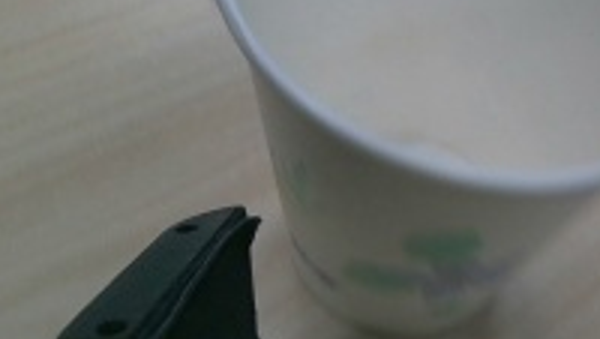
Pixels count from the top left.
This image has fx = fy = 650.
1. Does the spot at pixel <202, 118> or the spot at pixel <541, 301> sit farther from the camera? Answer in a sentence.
From the camera's viewpoint, the farther of the spot at pixel <202, 118> and the spot at pixel <541, 301> is the spot at pixel <202, 118>.
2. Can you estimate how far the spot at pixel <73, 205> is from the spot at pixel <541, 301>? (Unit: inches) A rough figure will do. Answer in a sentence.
The distance from the spot at pixel <541, 301> to the spot at pixel <73, 205> is 4 in.
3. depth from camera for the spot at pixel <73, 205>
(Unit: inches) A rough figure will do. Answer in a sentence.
Looking through the camera, the spot at pixel <73, 205> is about 6 in away.
